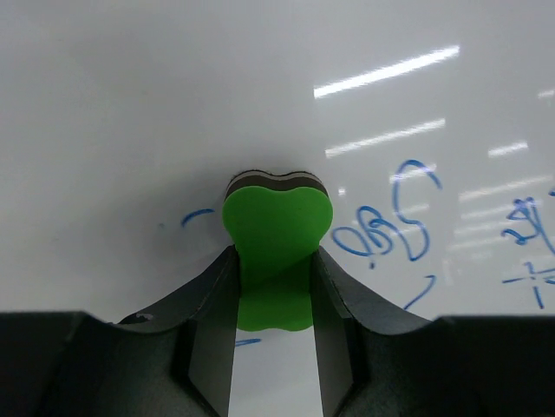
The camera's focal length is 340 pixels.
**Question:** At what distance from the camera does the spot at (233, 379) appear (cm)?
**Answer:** Approximately 17.9 centimetres.

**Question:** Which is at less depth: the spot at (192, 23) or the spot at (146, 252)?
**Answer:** Should be the spot at (192, 23).

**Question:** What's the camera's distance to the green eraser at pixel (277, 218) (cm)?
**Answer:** That's 12.0 centimetres.

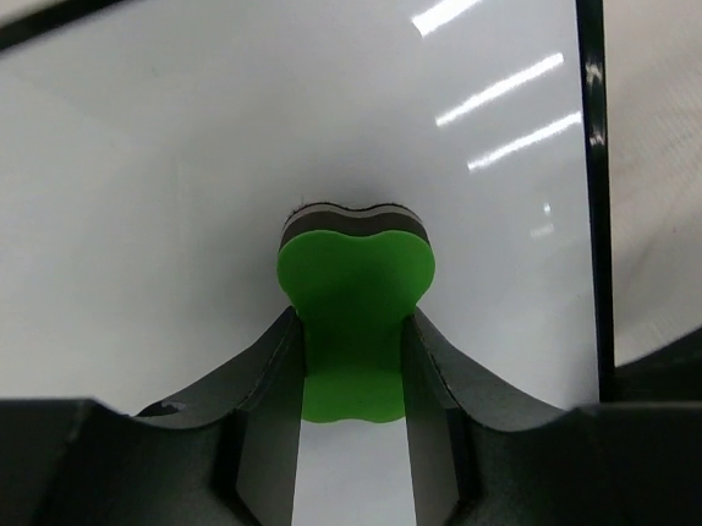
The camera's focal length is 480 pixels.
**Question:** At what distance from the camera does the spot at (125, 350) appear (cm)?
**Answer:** Approximately 15.1 centimetres.

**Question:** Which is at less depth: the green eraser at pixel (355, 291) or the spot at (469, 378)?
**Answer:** Should be the spot at (469, 378).

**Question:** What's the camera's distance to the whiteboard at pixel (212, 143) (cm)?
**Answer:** That's 12.3 centimetres.

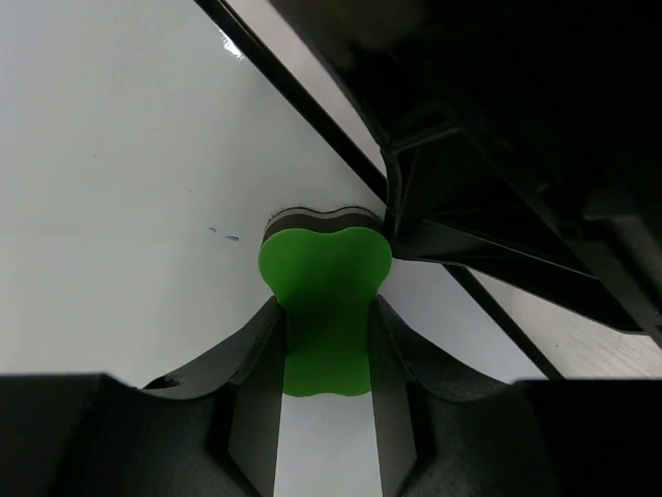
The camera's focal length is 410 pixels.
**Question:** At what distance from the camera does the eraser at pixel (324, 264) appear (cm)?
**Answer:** Approximately 12.6 centimetres.

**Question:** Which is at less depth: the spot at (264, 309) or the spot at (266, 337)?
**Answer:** Should be the spot at (266, 337).

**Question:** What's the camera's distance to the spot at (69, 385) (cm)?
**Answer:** That's 3.5 centimetres.

